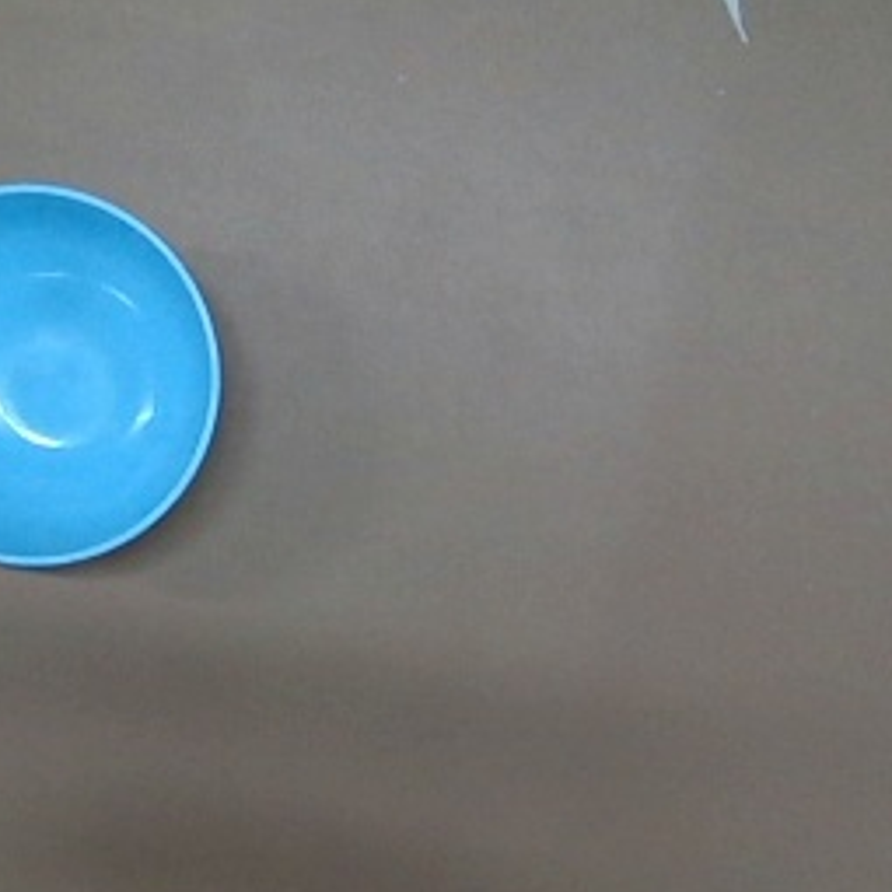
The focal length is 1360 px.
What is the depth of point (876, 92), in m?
0.522
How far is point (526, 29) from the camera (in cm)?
51.9
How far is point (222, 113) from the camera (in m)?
0.522
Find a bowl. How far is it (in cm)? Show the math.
Position in the image: (29, 383)
Edge pixels: (31, 187), (31, 564)
Size in the image = 564 - 187 = 377 px
Physical size ≈ 13.6 cm
Depth = focal length * physical size / size in the image = 1360 * 13.6 / 377 = 49.1 cm
